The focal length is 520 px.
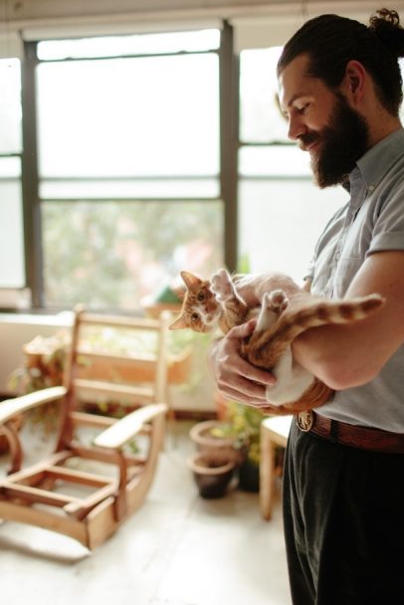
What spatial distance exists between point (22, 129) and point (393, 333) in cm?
384

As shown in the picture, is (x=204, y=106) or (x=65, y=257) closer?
(x=204, y=106)

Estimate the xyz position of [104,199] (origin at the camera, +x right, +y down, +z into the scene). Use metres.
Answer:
(-0.74, -0.78, 3.96)

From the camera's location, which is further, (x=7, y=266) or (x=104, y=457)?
(x=7, y=266)

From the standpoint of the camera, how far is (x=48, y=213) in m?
4.19

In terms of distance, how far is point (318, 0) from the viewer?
3.25m

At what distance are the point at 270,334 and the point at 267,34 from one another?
10.4ft

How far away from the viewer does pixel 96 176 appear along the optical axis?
155 inches

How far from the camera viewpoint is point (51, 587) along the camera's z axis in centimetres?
211

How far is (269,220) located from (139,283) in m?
1.18

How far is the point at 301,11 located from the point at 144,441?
2954 millimetres

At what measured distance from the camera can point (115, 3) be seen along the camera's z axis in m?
3.55

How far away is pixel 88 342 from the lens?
3.58 meters

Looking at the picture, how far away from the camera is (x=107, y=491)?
248cm

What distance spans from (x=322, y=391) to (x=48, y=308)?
3631 millimetres

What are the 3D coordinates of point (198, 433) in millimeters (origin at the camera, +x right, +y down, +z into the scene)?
(-21, 777, 3138)

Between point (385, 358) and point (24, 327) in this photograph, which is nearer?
point (385, 358)

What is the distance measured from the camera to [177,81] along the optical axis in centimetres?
370

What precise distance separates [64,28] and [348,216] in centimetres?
335

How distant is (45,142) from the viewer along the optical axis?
13.2ft

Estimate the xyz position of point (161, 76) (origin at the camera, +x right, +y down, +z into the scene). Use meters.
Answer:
(-0.29, -1.62, 3.71)

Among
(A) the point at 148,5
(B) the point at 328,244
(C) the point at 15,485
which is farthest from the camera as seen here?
(A) the point at 148,5

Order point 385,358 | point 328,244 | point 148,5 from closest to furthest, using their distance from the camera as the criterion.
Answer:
point 385,358
point 328,244
point 148,5
